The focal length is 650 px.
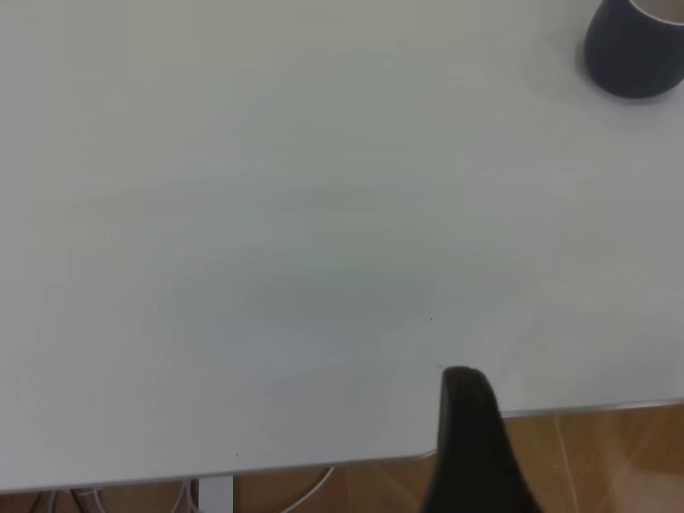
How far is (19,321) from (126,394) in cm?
9.2

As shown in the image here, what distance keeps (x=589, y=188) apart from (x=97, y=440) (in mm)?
378

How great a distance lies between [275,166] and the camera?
19.32 inches

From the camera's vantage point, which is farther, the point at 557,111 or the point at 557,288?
the point at 557,111

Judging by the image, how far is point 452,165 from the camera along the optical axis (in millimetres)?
493

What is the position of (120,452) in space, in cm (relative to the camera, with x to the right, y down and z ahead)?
(-14.0, 11.5, 40.3)

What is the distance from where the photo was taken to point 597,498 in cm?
136.4

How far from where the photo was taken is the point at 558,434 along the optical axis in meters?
1.416

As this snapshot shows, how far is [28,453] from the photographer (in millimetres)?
402

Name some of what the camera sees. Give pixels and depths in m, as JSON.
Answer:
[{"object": "wooden floor", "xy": [599, 460], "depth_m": 1.395}]

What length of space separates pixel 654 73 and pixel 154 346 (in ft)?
1.305

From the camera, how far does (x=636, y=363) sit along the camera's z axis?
42.9cm

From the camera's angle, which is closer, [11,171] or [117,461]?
[117,461]

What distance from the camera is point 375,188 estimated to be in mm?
484

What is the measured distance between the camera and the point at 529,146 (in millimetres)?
501

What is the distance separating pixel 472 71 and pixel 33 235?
355 millimetres

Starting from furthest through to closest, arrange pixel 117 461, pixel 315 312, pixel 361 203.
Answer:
pixel 361 203, pixel 315 312, pixel 117 461

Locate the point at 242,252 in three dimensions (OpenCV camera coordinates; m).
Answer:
(-0.075, -0.008, 0.461)
